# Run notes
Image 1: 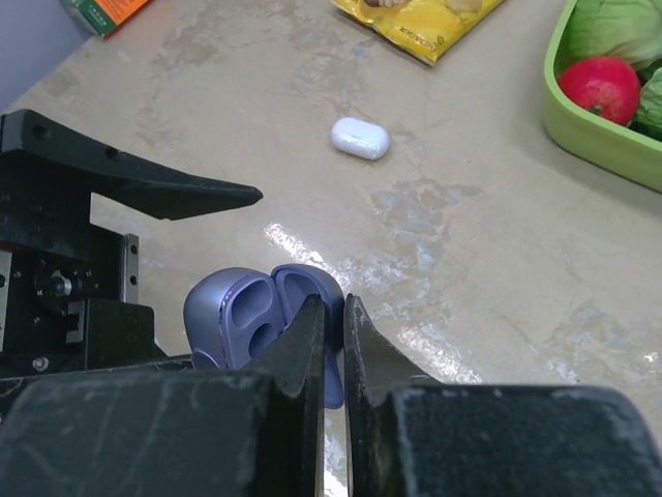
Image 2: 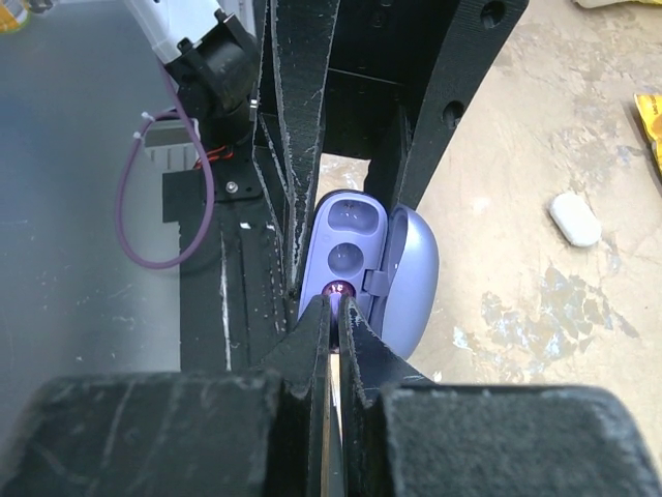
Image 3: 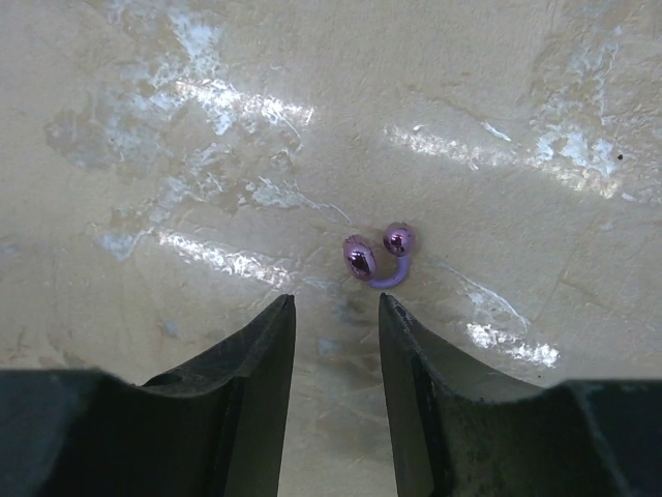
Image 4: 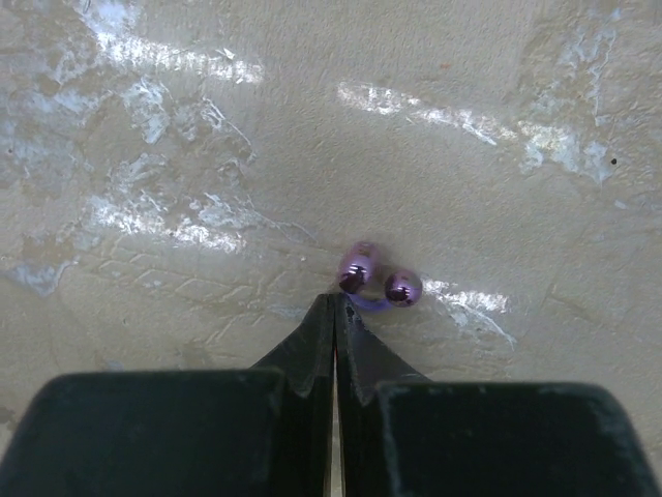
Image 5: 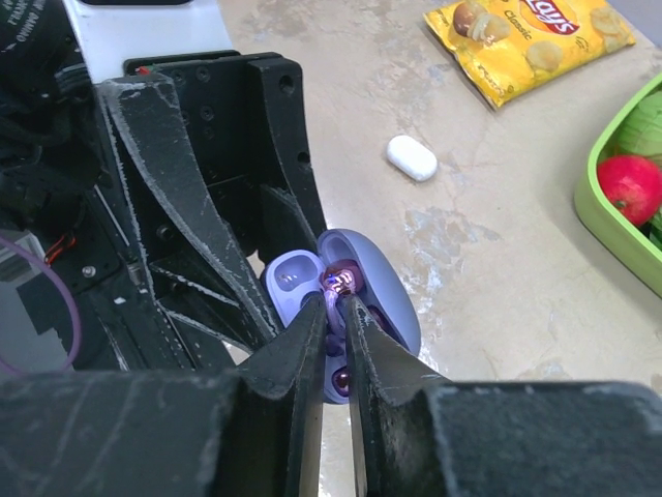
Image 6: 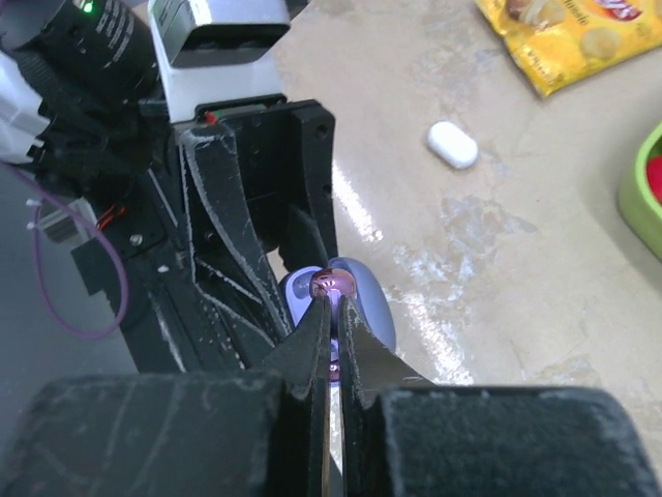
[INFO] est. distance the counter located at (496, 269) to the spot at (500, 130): 18.1 cm
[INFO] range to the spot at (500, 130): 51.3 cm
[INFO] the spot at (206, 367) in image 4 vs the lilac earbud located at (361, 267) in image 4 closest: the lilac earbud located at (361, 267) in image 4
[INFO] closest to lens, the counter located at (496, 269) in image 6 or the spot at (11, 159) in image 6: the spot at (11, 159) in image 6
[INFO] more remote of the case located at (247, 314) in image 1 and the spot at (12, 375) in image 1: the spot at (12, 375) in image 1
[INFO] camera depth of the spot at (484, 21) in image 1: 51.3 cm
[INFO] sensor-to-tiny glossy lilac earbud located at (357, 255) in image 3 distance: 16.5 cm
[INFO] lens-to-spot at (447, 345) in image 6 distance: 45.9 cm
